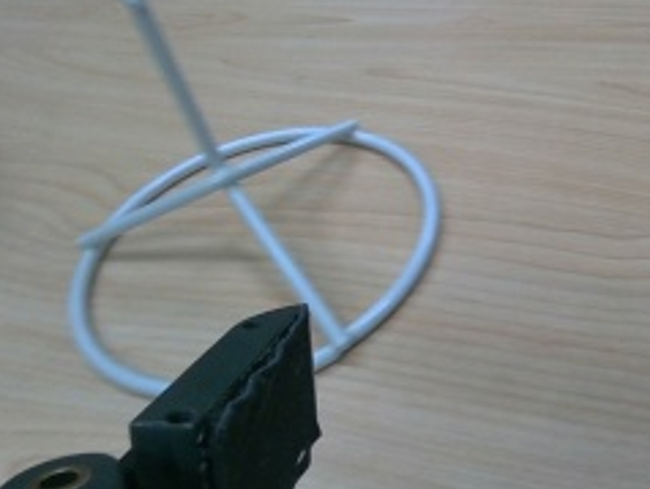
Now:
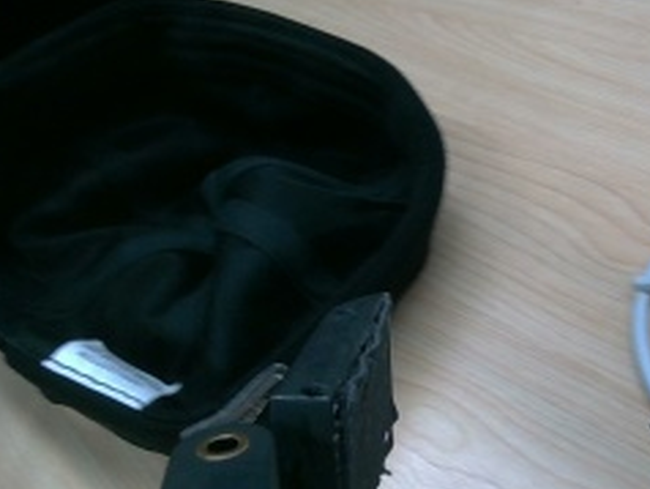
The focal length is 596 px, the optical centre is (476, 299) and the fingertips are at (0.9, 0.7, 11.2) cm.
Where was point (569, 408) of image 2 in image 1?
[1, 368]
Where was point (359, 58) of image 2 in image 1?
out of view
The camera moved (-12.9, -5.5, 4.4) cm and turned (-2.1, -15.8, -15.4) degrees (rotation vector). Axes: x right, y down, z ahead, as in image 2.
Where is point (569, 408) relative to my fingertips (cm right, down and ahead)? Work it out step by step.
Match in image 1: (1, 368)
Lens distortion: small
Without the rotation = (1, 368) rotated by (2.1, 15.8, 15.4) degrees = (226, 248)
Shift in x = 226 − 569 = -343 px
Pixels from centre = 226 − 476 = -250 px
Depth = (focal length × move right − pixels from centre × move ahead) / shift = (596 × (-12.9) − (-250) × 4.4) / (-343) = (-7688.4 − (-1100)) / (-343) = -6588.4 / (-343) = 19.2 cm
Right of the camera = (x − centre x) × depth / focal length = (569 − 476) × 19.2 / 596 = 3.0 cm
Down from the camera = (y − centre y) × depth / focal length = (408 − 299) × 19.2 / 596 = 3.5 cm
Offset = (right, down, depth) − fingertips = (3.0, 3.5, 19.2) − (0.9, 0.7, 11.2) = (2.1, 2.8, 8.0) cm
Between the fingers? no
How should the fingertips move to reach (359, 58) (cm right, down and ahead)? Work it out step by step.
Match in image 1: out of view, so can't triangulate
Depth ≈ 24.8 cm
Right of the camera = (x − centre x) × depth / focal length = (359 − 476) × 24.8 / 596 = -4.9 cm
Down from the camera = (y − centre y) × depth / focal length = (58 − 299) × 24.8 / 596 = -10.0 cm
Offset = (right, down, depth) − fingertips = (-4.9, -10.0, 24.8) − (0.9, 0.7, 11.2) = (-5.8, -10.7, 13.6) cm
Between the fingers? no
